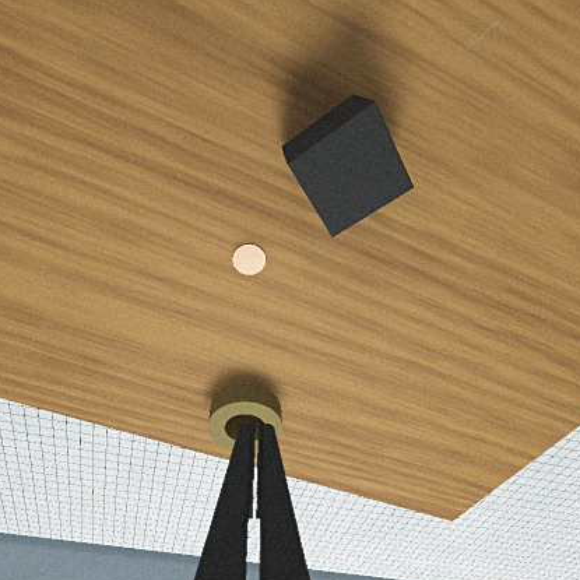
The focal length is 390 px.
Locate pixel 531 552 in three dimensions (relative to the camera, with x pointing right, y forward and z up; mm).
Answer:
(273, 447, -301)

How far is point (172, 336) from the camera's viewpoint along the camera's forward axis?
263 millimetres

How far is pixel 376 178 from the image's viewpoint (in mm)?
181

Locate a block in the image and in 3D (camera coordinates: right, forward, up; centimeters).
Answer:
[347, 164], at (2.4, 17.7, 5.4)

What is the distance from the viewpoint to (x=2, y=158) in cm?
19.8

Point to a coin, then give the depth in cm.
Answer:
(249, 259), 23.8 cm

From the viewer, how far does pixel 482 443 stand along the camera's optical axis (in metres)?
0.34

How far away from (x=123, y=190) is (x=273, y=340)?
0.14 metres

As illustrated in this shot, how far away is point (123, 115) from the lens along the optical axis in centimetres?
19.5

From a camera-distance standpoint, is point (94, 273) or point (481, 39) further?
point (94, 273)

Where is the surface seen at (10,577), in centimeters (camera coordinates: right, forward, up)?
(-35.9, 43.4, -37.0)

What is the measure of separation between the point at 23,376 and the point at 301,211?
9.44 inches

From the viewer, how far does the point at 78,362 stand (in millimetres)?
268

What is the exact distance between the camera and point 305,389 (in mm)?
297

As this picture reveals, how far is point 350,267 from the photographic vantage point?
0.25 metres

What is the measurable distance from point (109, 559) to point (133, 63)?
59.7 cm

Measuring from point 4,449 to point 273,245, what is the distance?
0.991ft
